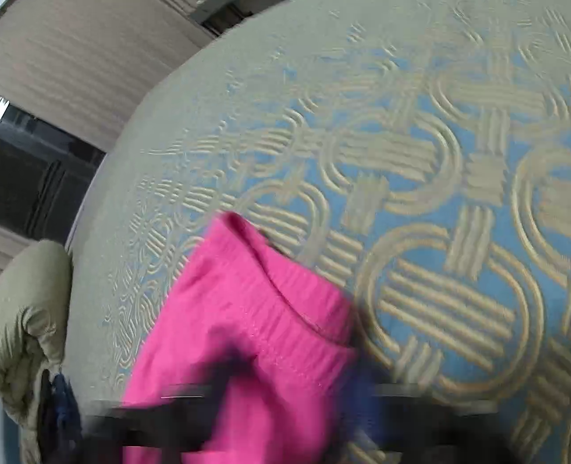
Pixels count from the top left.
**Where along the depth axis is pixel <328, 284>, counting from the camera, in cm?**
I'd say 13.5 cm.

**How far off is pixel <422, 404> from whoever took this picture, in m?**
Roughly 0.064 m.

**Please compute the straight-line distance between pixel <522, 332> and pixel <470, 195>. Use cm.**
They're about 6.9 cm apart.

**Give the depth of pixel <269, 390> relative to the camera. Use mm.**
127 mm from the camera.

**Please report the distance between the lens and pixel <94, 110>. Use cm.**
Maybe 157.8 cm.

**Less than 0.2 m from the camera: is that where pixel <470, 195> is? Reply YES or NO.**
YES

